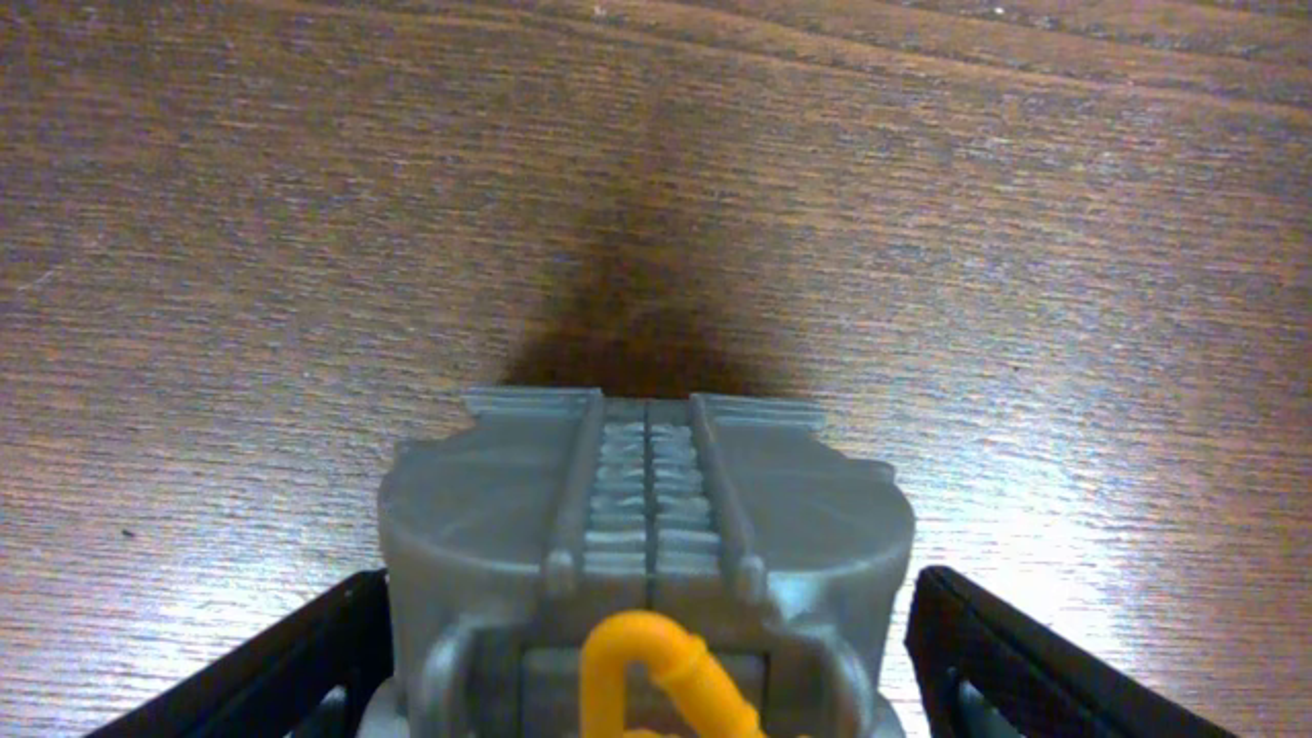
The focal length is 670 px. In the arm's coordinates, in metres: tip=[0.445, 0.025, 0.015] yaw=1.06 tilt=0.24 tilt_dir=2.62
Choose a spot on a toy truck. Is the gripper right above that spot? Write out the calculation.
Toy truck: at (646, 493)
Where the gripper would land: (653, 525)
Error right in the image ≈ 0.000 m
Error up in the image ≈ 0.024 m
Image right, in the arm's axes = (cos(yaw), sin(yaw)) = (cos(1.06), sin(1.06)) = (0.489, 0.872)
Image up, in the arm's axes = (-sin(yaw), cos(yaw)) = (-0.872, 0.489)
Move = error right × image right + error up × image up = 0.000 × (0.489, 0.872) + 0.024 × (-0.872, 0.489) = (-0.021, 0.012) m
New position = tip + move = (0.445, 0.025) + (-0.021, 0.012) = (0.424, 0.037) m
Length of the move = √((-0.021)² + 0.012²) = 0.024 m
Lined up (within 0.02 m)? 0.024 ≥ 0.02, so no
